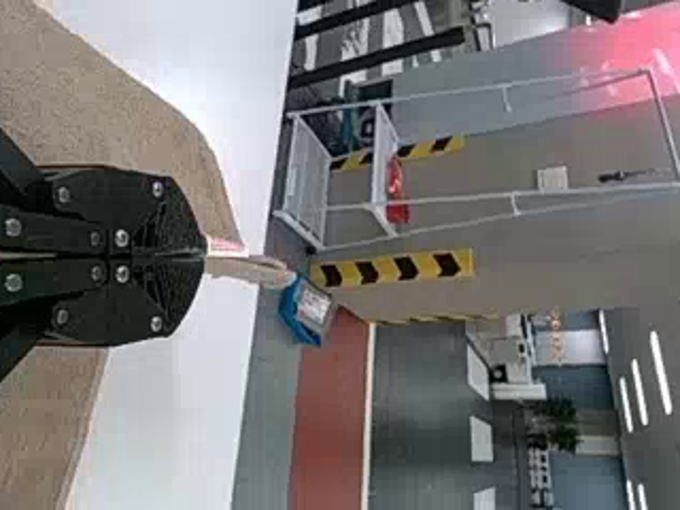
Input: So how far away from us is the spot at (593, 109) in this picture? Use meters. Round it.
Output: 2.02m
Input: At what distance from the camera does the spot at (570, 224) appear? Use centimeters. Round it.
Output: 185cm
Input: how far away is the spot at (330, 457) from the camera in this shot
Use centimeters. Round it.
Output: 236cm
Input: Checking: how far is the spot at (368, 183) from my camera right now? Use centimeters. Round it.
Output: 236cm
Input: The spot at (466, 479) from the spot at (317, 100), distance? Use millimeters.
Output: 4759mm
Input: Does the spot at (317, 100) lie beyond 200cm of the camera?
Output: yes
